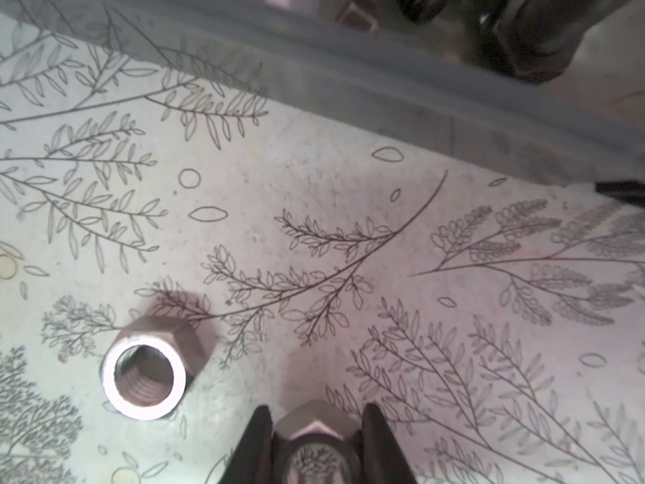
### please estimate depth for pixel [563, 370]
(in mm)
~108 mm

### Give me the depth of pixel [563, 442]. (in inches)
~4.3 in

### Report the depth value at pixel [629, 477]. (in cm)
~11.1 cm

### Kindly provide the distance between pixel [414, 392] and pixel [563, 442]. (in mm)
~49 mm

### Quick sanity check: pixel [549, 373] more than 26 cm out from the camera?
No

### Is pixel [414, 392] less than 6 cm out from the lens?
No

